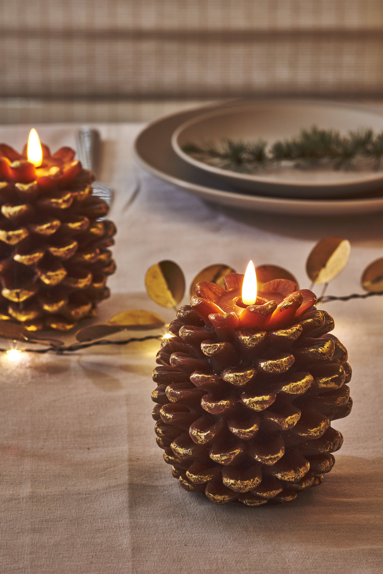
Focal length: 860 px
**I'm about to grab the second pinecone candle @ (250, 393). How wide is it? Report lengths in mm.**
105 millimeters

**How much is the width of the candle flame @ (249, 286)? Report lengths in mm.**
8 millimeters

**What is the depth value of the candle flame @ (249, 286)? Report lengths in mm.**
471 millimeters

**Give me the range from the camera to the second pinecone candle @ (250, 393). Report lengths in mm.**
456 millimeters

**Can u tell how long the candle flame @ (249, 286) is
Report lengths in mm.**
24 millimeters

